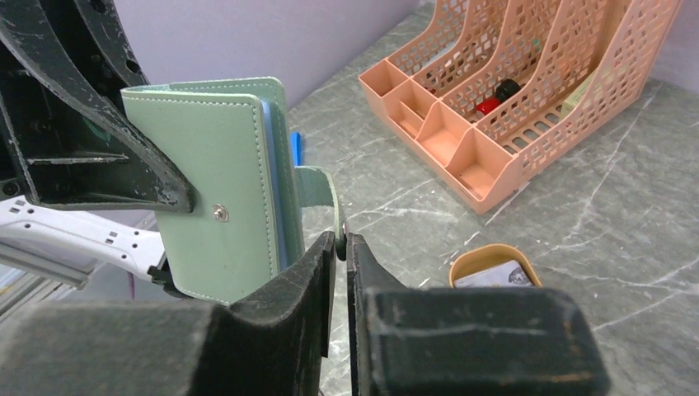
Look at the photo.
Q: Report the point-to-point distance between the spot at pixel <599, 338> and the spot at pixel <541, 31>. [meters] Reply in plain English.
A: The spot at pixel <541, 31> lies at a distance from the spot at pixel <599, 338> of about 0.479 m.
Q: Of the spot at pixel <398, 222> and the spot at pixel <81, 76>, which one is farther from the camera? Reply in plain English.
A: Seen from the camera, of the spot at pixel <81, 76> and the spot at pixel <398, 222> the further one is the spot at pixel <398, 222>.
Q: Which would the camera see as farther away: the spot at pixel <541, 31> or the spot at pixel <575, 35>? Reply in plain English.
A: Out of the spot at pixel <541, 31> and the spot at pixel <575, 35>, the one further from the camera is the spot at pixel <541, 31>.
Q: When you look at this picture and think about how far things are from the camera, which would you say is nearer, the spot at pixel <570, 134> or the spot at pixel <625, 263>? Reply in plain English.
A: For the spot at pixel <570, 134> versus the spot at pixel <625, 263>, closer to the camera is the spot at pixel <625, 263>.
